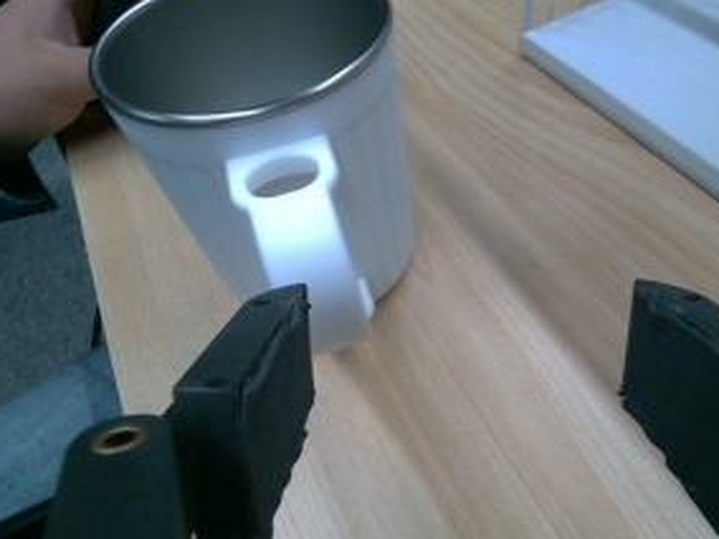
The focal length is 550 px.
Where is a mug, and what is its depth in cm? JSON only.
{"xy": [246, 61], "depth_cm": 16.8}
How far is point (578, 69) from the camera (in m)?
0.28
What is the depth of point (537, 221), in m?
0.24
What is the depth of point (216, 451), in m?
0.07
